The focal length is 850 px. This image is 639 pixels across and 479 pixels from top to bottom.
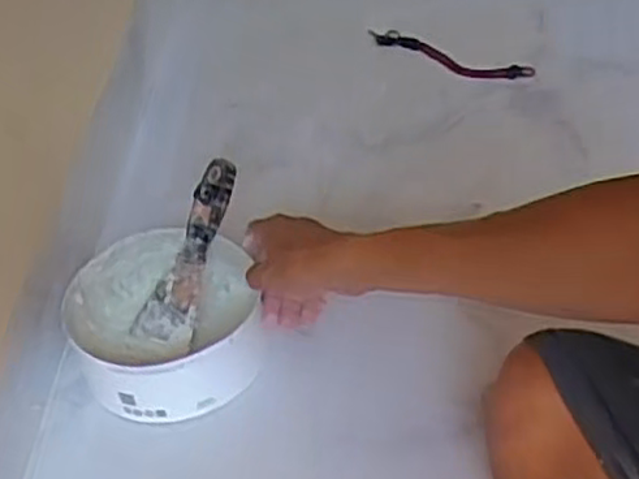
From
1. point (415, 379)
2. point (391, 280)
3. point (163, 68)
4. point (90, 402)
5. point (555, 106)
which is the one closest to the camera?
point (391, 280)

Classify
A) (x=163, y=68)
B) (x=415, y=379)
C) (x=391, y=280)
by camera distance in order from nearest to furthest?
(x=391, y=280) → (x=415, y=379) → (x=163, y=68)

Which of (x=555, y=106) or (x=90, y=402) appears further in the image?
(x=555, y=106)

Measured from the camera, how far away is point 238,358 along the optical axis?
70.5 cm

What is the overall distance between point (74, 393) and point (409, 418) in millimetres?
305

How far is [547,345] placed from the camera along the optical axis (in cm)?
58.4

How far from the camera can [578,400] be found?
538mm

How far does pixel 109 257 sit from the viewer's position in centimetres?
81.8

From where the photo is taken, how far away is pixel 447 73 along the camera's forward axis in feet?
3.599

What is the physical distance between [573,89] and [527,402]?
0.589 m

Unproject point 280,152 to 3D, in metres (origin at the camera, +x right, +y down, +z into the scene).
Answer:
(-0.049, -0.108, 1.069)

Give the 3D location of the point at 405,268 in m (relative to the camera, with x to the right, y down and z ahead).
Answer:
(0.060, 0.020, 0.595)

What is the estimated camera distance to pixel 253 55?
1.232 meters

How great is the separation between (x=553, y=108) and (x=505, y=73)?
75mm

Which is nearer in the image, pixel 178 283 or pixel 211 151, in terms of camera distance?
pixel 178 283

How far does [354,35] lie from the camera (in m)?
1.215

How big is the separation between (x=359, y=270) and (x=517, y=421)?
0.152 m

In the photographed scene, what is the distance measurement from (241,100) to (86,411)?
46.8 centimetres

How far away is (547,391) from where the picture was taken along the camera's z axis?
0.556 metres

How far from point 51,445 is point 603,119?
0.727 m

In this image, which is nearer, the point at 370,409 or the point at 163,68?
the point at 370,409

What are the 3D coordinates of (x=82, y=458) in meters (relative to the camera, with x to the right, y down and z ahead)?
(-0.208, 0.192, 0.753)

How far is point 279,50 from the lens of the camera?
124.7 centimetres
